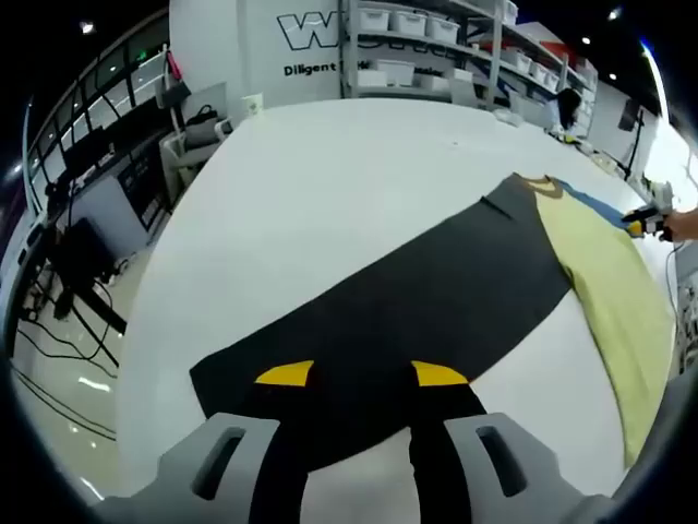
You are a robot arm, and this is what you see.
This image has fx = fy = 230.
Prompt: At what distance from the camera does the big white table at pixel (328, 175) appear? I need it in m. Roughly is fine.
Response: 0.28 m

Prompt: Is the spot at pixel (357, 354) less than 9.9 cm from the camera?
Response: Nope

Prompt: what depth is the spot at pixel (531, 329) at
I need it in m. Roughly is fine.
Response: 0.13 m

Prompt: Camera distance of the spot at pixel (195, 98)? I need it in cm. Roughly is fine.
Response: 129 cm

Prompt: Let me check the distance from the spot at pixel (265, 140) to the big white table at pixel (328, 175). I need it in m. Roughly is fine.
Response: 0.24 m

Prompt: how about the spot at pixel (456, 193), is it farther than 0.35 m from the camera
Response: Nope

